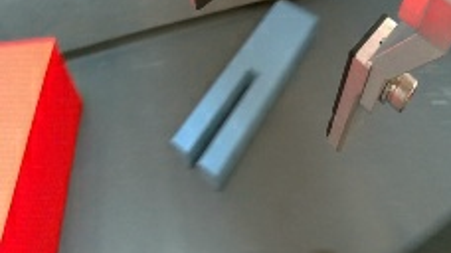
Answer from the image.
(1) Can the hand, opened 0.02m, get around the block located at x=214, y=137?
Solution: No.
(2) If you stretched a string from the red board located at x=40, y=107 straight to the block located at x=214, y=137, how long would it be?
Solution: 0.113m.
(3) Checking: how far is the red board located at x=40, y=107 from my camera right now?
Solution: 0.187m.
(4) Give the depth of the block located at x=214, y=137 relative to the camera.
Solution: 0.234m.
